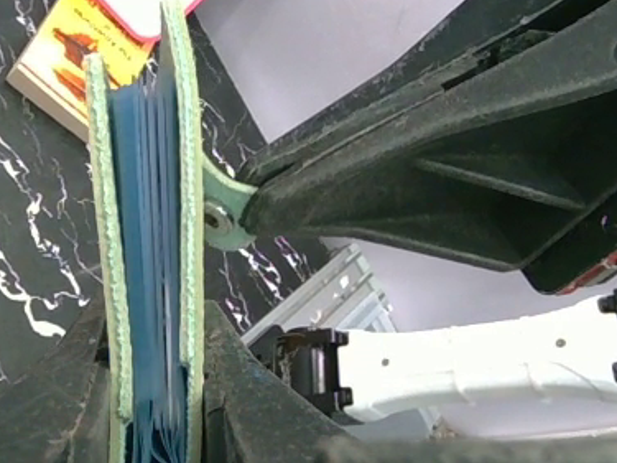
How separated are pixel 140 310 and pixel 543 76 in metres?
0.093

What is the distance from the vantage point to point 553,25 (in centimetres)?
15.7

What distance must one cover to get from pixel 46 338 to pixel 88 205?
134 millimetres

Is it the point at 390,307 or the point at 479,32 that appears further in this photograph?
the point at 390,307

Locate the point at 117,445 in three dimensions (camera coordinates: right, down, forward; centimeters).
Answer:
(-2.7, 3.0, 9.7)

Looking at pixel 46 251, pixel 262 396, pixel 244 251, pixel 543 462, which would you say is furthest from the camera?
pixel 244 251

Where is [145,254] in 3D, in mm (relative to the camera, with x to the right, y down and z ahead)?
(-23, 3, 100)

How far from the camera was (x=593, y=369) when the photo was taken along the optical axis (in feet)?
1.657

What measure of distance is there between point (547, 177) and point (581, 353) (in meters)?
0.367

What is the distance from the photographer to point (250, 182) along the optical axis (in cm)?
15.0

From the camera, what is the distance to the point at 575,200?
178 mm

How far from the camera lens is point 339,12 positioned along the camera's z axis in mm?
780

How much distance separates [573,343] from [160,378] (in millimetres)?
461

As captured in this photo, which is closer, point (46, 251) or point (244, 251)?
point (46, 251)

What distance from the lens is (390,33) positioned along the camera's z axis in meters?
0.765

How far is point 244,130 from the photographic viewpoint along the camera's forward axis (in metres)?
0.825

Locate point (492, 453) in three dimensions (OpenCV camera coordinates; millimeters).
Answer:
(8, 10, 35)

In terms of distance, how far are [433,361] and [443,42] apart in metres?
0.420

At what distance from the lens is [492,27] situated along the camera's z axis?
0.155m

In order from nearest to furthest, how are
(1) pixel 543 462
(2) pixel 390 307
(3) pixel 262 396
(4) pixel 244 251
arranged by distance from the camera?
1. (1) pixel 543 462
2. (3) pixel 262 396
3. (4) pixel 244 251
4. (2) pixel 390 307

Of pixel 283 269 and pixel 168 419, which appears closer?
pixel 168 419

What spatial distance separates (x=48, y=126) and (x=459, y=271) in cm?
49.4

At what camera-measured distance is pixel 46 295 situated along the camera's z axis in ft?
1.842
